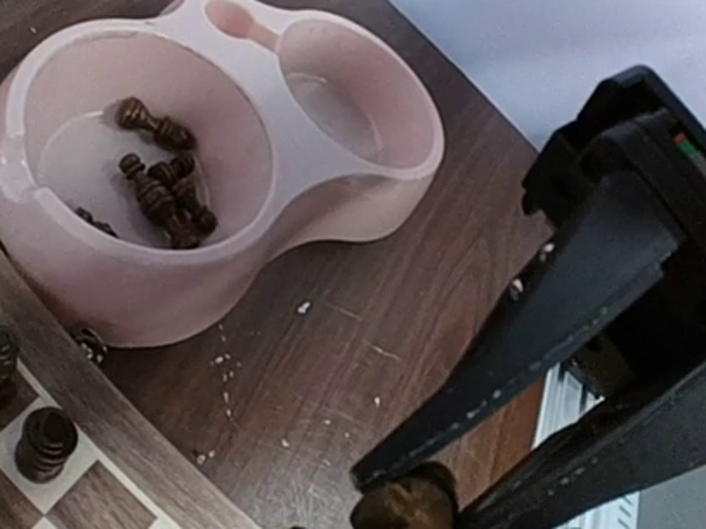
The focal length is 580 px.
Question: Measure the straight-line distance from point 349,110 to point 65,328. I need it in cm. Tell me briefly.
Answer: The vector from point 349,110 to point 65,328 has a length of 25.8 cm.

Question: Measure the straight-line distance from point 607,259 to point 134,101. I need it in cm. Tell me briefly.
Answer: The vector from point 607,259 to point 134,101 has a length of 26.0 cm.

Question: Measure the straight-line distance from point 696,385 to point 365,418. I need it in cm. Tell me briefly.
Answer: The vector from point 696,385 to point 365,418 has a length of 22.5 cm.

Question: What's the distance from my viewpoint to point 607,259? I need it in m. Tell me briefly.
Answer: Point 607,259 sits 0.101 m from the camera.

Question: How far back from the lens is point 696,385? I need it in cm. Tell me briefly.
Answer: In camera coordinates, point 696,385 has a depth of 9.2 cm.

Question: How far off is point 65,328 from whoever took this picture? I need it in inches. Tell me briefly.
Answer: Point 65,328 has a depth from the camera of 8.8 in.

